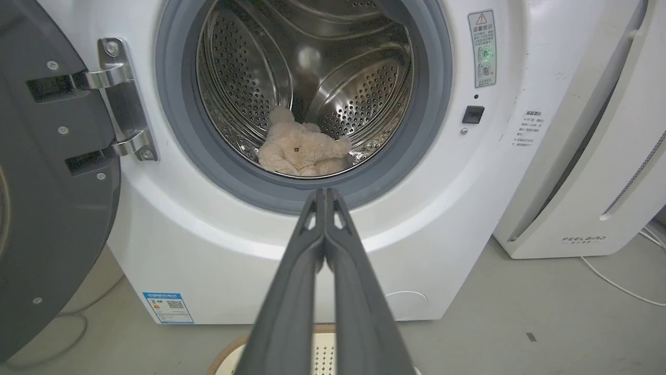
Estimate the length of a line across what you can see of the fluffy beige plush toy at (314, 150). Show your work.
Physical size: about 15.8 cm
Endpoints: (267, 136), (346, 160)
Size in the image = sqrt((346 - 267)^2 + (160 - 136)^2) = 83 px
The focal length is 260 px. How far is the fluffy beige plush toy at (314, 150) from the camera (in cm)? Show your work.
Depth = focal length * physical size / size in the image = 260 * 15.8 / 83 = 49.5 cm
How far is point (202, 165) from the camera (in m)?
0.336
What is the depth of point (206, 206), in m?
0.375
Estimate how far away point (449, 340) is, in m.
0.547
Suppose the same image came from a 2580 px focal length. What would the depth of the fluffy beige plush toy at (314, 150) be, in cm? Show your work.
Depth = focal length * physical size / size in the image = 2580 * 15.8 / 83 = 491.1 cm
